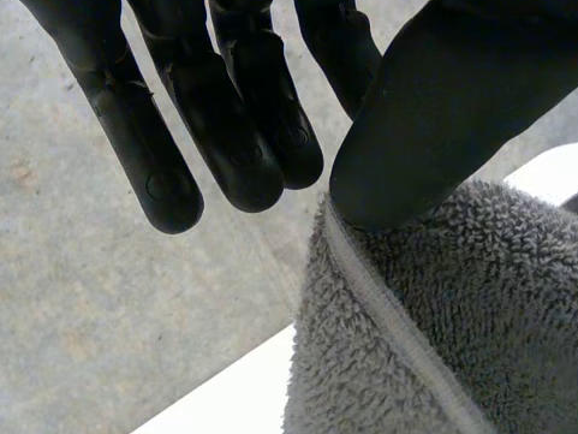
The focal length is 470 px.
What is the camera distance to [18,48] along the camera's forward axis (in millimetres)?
675

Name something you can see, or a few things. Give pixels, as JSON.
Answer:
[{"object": "towel", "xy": [464, 332]}]

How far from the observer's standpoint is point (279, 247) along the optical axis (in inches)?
31.35

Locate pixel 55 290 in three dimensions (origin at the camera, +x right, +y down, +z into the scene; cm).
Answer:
(-33.5, 10.6, 69.0)

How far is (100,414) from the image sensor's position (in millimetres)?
707

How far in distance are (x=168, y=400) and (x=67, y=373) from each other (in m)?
0.153

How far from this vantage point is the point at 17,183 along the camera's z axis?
0.675 meters

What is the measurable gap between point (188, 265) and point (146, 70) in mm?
308

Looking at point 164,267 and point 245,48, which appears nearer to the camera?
point 245,48

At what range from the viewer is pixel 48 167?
68.8cm

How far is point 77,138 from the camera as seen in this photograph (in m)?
0.700

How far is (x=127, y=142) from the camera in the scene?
126 mm

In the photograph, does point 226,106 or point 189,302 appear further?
point 189,302

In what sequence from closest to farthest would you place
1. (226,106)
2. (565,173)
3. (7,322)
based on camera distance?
1. (226,106)
2. (7,322)
3. (565,173)

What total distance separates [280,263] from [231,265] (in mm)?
83

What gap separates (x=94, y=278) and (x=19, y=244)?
0.110 m

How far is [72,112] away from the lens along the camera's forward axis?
0.697 m

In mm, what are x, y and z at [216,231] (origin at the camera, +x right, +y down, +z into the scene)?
(-115, 23, 764)
